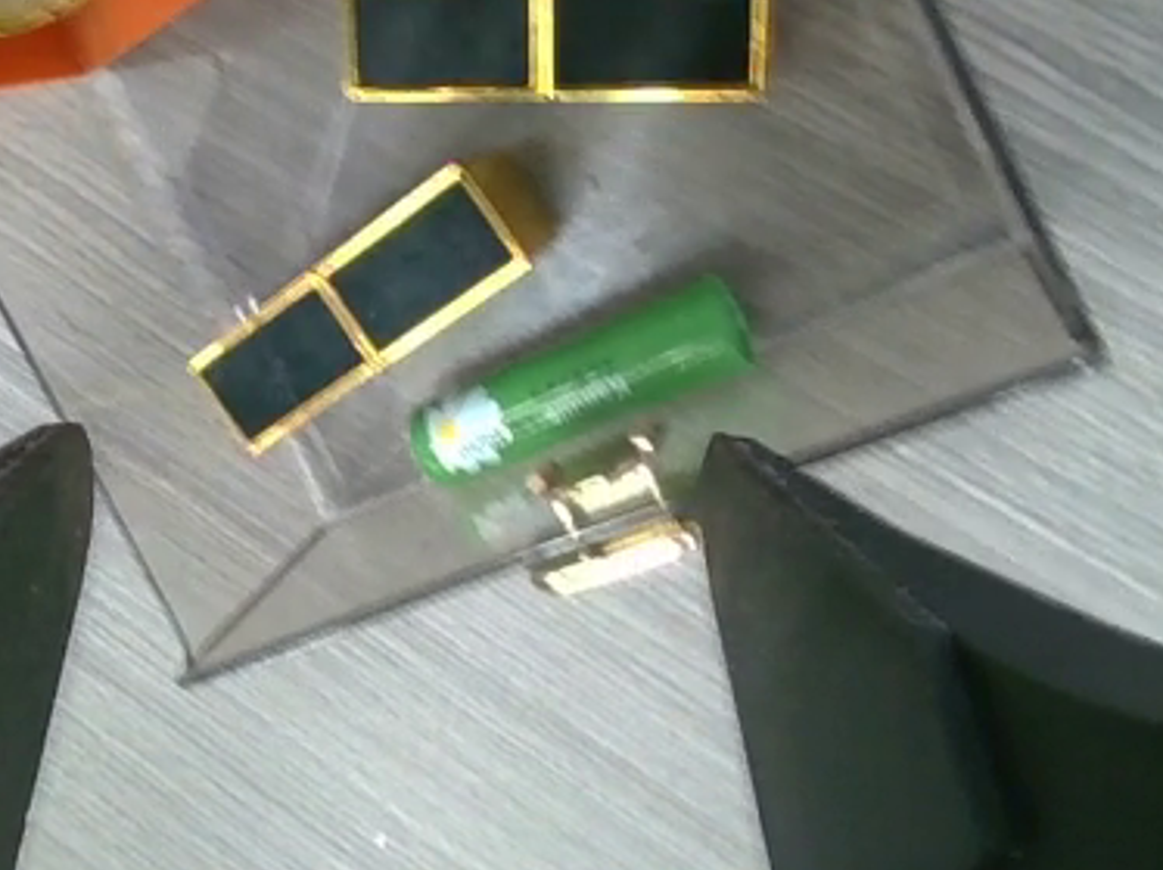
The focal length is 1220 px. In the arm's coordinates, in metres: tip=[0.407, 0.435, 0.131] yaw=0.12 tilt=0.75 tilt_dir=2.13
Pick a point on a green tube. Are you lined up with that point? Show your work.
Green tube: pixel (682, 343)
Spot straight below the gripper: (596, 298)
Gap right in the picture ≈ 0.021 m
Gap up in the picture ≈ -0.003 m
Picture right, in the arm's axes = (cos(yaw), sin(yaw)) = (cos(0.12), sin(0.12)) = (0.993, 0.120)
Picture up, in the arm's axes = (-sin(yaw), cos(yaw)) = (-0.120, 0.993)
Move = gap right × picture right + gap up × picture up = 0.021 × (0.993, 0.120) + (-0.003) × (-0.120, 0.993) = (0.021, 0.000) m
Goal = tip + move = (0.407, 0.435) + (0.021, 0.000) = (0.428, 0.435) m
Length of the move = √(0.021² + 0.000²) = 0.021 m
Lined up (within 0.02 m)? 0.021 ≥ 0.02, so no
